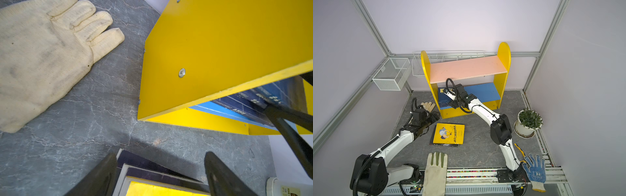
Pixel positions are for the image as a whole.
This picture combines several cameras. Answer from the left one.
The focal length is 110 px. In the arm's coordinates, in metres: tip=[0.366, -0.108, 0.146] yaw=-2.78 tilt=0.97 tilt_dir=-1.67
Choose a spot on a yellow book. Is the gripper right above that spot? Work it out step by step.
Yellow book: at (161, 189)
Where the gripper would land: (120, 151)
Offset right in the image ≈ 0.043 m
Offset up in the image ≈ -0.041 m
Image right, in the arm's axes = (cos(yaw), sin(yaw)) = (cos(-2.78), sin(-2.78)) = (-0.935, -0.354)
Image up, in the arm's axes = (-sin(yaw), cos(yaw)) = (0.354, -0.935)
Move = offset right × image right + offset up × image up = 0.043 × (-0.935, -0.354) + (-0.041) × (0.354, -0.935) = (-0.055, 0.023) m
Goal = tip + move = (0.366, -0.108) + (-0.055, 0.023) = (0.311, -0.085) m
Length of the move = √((-0.055)² + 0.023²) = 0.060 m
Lined up (within 0.02 m)? 0.060 ≥ 0.02, so no
